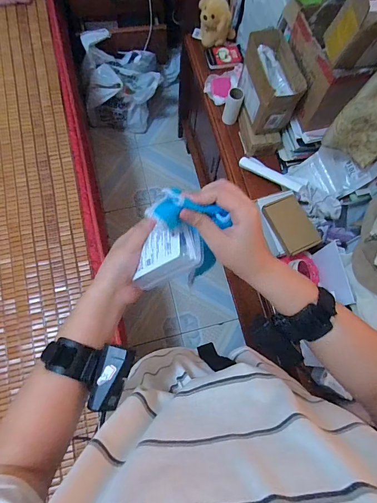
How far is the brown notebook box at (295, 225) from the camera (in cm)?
75.7
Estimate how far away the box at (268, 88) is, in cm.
82.3
